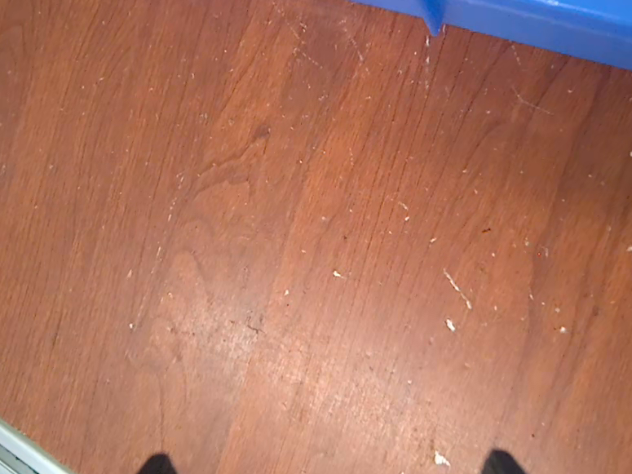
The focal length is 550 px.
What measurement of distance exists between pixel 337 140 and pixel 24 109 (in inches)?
8.19

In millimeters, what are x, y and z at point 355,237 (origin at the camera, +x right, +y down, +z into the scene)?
(19, -1, 268)

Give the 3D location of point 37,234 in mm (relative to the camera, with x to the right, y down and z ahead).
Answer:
(-169, -3, 339)

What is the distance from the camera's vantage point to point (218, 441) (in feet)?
0.982

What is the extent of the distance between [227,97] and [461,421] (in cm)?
18.9

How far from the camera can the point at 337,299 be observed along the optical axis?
27.2 cm

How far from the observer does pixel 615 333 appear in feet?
0.754

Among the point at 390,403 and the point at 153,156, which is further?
the point at 153,156

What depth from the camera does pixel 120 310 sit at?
0.319 meters

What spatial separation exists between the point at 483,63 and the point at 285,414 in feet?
0.610

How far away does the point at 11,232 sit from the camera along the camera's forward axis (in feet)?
1.137

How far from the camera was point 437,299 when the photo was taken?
0.255 metres

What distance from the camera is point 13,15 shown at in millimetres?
342

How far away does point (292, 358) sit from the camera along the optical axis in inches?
11.11

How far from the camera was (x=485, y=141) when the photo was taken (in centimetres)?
24.4

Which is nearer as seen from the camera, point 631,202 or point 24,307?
point 631,202

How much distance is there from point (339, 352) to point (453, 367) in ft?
0.178

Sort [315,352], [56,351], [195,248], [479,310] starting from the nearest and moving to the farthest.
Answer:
[479,310] < [315,352] < [195,248] < [56,351]

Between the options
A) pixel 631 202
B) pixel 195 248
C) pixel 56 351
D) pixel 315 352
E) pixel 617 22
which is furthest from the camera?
pixel 56 351

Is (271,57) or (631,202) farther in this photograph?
(271,57)

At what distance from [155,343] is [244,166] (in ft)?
0.343

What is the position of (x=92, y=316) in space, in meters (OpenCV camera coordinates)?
(-0.129, 0.041, 0.326)
